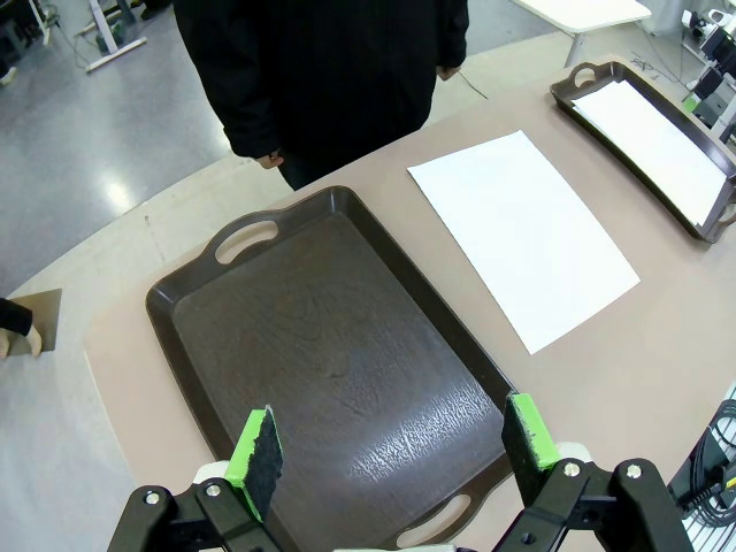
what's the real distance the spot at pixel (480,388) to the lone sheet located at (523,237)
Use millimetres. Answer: 210 mm
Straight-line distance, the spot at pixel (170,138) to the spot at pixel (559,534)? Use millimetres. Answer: 2085 mm
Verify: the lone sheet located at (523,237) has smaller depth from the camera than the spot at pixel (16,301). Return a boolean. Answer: true
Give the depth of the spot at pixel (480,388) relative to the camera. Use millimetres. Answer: 425 mm
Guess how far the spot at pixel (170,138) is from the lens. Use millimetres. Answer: 1756 mm
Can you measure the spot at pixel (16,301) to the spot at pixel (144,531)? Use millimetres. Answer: 2025 mm
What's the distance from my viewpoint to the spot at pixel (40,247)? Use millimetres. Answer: 1515 mm
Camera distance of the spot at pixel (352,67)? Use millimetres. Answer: 544 mm
